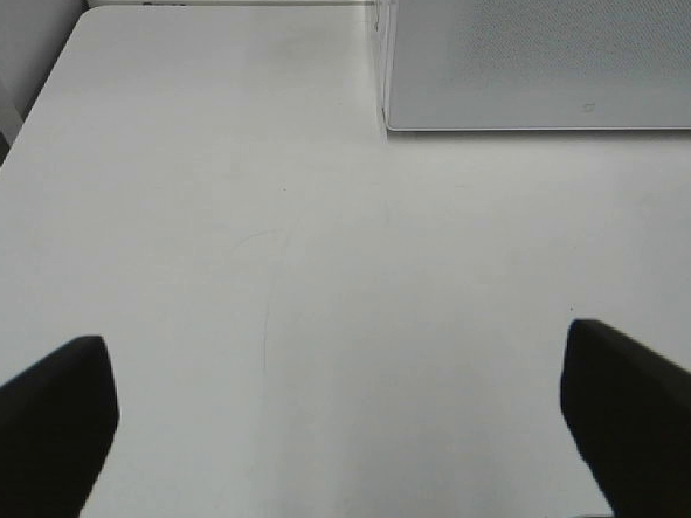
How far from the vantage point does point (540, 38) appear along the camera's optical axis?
45.6 centimetres

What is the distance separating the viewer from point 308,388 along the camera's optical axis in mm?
383

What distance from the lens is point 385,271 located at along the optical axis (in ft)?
1.451

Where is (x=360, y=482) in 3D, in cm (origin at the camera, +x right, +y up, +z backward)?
(0.9, -13.1, -34.7)

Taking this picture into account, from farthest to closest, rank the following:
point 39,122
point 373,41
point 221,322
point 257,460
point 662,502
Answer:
point 373,41 → point 39,122 → point 221,322 → point 257,460 → point 662,502

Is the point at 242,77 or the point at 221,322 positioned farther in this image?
the point at 242,77

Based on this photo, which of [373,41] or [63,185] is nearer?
[63,185]

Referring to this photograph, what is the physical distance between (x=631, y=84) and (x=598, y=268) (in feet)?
0.559

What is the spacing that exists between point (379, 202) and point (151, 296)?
19.8 cm

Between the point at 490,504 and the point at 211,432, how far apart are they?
0.172 meters

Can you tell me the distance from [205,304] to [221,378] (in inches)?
2.45

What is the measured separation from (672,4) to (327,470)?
418mm

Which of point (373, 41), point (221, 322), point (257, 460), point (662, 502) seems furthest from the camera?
point (373, 41)

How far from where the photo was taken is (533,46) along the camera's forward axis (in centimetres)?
46.2

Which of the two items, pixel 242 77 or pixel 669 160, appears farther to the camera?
pixel 242 77

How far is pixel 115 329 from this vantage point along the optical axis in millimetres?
411

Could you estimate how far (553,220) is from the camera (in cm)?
47.4

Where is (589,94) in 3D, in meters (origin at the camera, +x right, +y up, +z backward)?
(0.211, 0.142, -0.499)

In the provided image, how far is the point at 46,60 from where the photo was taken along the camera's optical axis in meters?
0.630

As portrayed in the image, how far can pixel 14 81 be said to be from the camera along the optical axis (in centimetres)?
57.3

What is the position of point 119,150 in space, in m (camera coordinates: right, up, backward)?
(-0.209, 0.101, -0.532)

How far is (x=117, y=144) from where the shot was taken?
0.536m

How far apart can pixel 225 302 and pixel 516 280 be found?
218 millimetres
